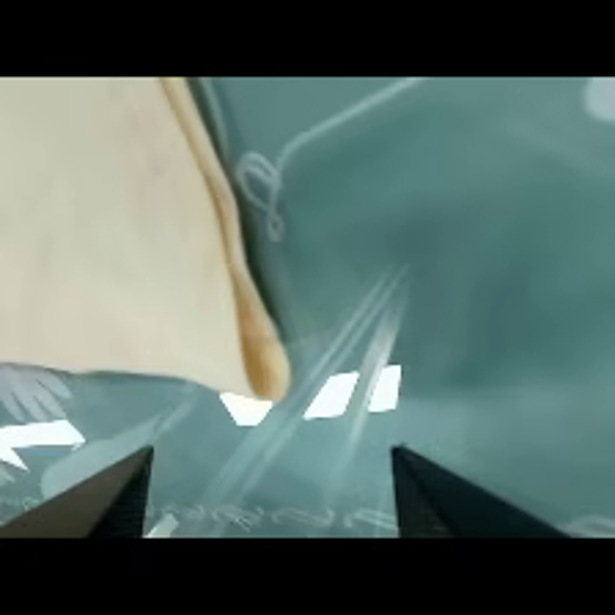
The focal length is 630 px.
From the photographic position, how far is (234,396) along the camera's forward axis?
0.23 meters

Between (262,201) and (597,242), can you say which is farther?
(262,201)

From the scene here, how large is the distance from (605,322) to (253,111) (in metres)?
0.10

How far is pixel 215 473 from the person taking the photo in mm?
266

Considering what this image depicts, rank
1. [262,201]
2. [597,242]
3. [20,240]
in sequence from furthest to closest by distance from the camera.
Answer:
[20,240]
[262,201]
[597,242]

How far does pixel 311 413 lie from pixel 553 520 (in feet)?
0.26

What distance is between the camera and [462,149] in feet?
0.44

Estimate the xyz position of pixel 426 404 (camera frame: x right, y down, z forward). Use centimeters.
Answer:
(4.6, 1.8, 18.1)

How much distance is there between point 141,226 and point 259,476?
0.11 m

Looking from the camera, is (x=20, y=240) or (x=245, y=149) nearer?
(x=245, y=149)

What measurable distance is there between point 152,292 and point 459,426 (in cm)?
10.8

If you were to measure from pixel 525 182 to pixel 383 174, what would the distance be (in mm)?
31

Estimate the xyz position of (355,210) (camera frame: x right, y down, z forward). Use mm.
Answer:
(22, -33, 155)

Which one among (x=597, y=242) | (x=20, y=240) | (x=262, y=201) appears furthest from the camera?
(x=20, y=240)

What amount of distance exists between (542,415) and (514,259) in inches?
1.83

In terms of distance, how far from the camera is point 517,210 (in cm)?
13.5

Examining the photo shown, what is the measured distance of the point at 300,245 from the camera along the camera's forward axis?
17.0 cm

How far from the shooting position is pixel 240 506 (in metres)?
0.27

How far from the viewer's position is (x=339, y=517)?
0.24 m

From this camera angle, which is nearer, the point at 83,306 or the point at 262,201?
the point at 262,201

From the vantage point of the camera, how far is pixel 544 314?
0.15 metres

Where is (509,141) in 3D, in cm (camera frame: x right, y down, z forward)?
(4.9, -4.1, 12.7)

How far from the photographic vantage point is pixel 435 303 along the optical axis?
0.16 m
